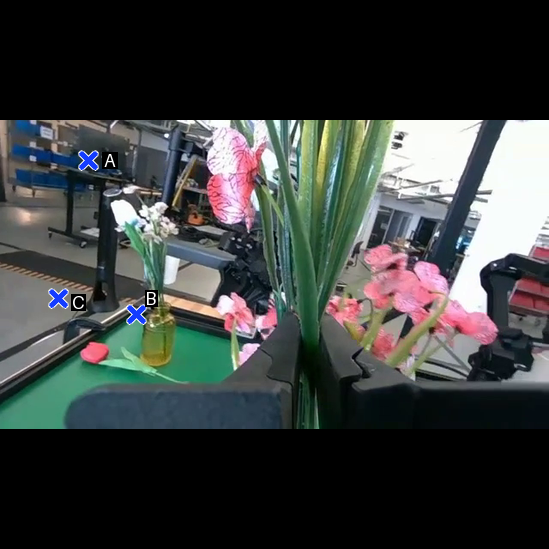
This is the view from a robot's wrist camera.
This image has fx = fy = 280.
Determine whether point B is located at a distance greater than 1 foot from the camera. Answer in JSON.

{"estimate": true}

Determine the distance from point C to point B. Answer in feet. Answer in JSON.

{"estimate_ft": 7.1}

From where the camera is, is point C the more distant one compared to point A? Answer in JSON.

{"estimate": false}

